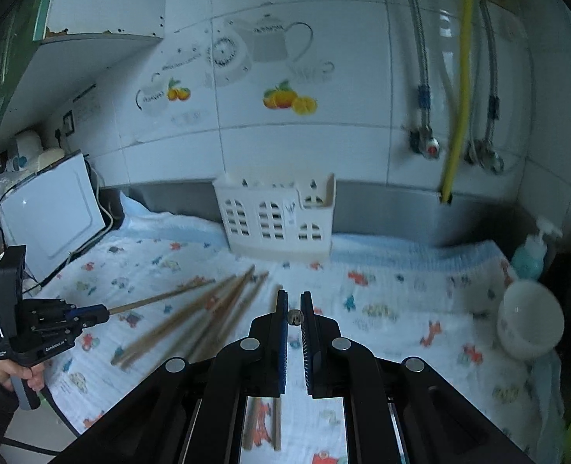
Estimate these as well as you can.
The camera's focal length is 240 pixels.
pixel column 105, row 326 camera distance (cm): 29.1
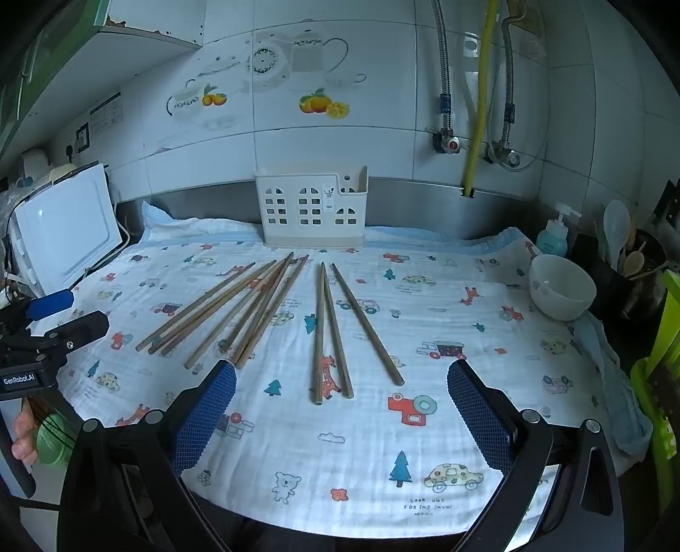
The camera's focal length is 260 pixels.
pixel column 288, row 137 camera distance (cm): 46.6
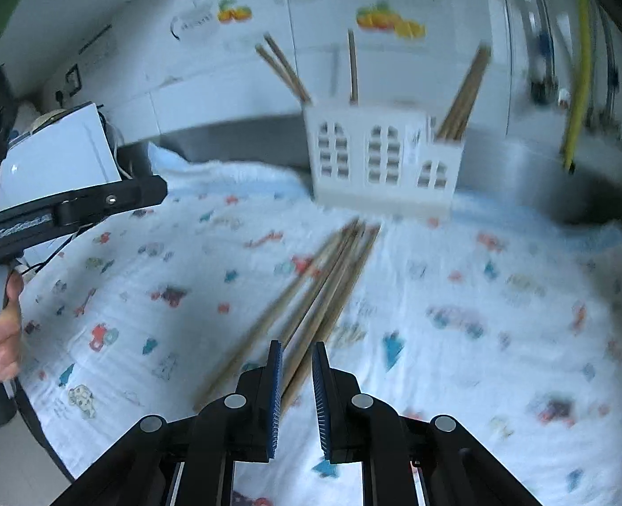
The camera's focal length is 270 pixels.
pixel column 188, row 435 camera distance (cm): 6.0
